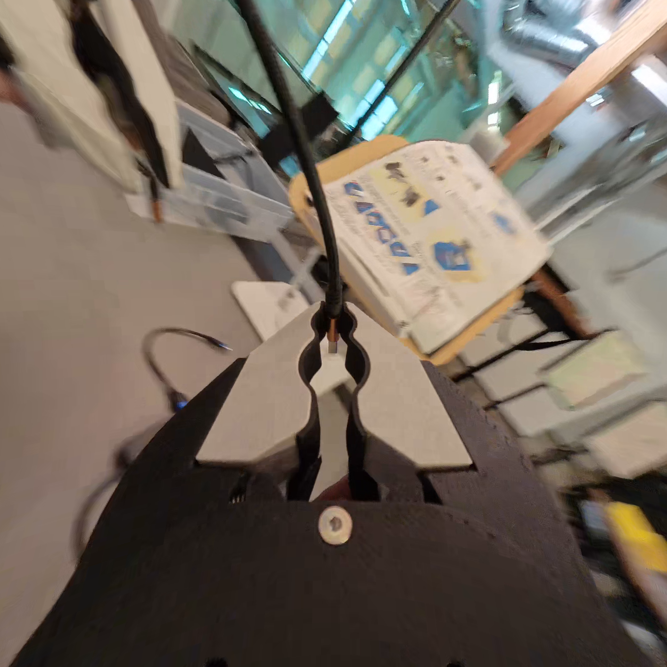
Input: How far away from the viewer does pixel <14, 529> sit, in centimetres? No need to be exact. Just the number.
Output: 17
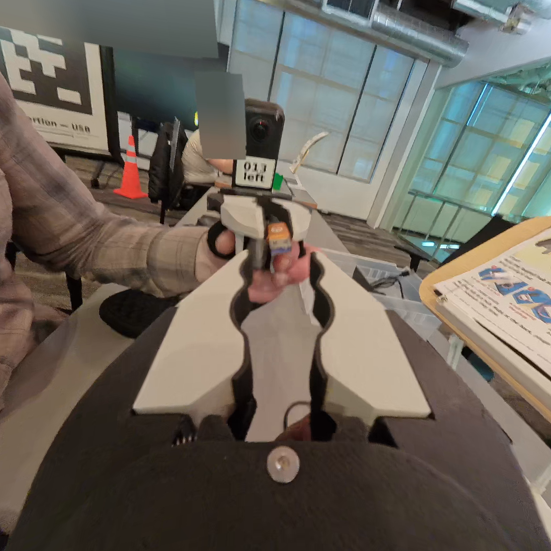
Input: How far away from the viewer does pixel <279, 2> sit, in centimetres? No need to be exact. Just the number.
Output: 395
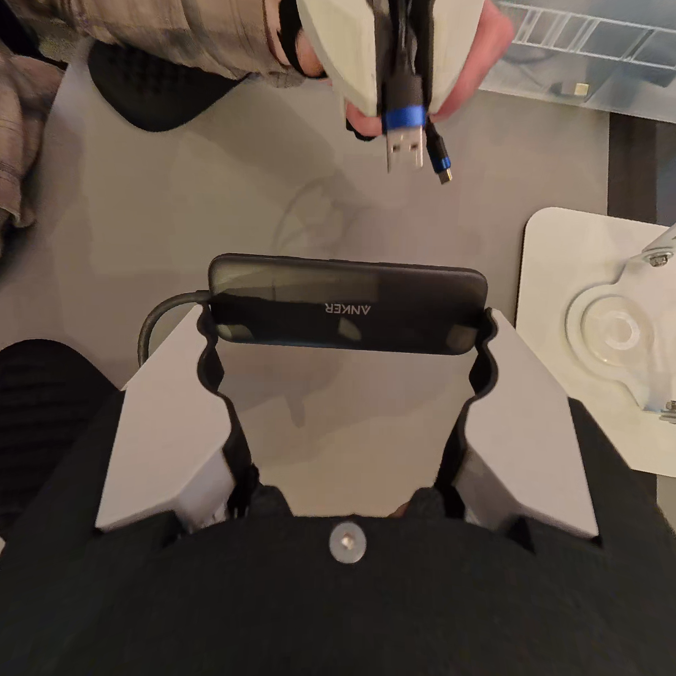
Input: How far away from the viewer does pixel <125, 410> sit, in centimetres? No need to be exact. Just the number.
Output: 8
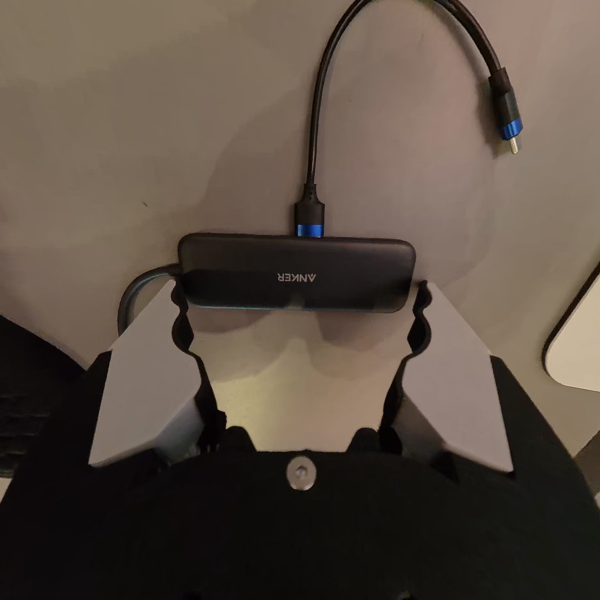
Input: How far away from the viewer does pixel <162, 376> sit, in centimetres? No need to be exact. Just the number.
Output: 7
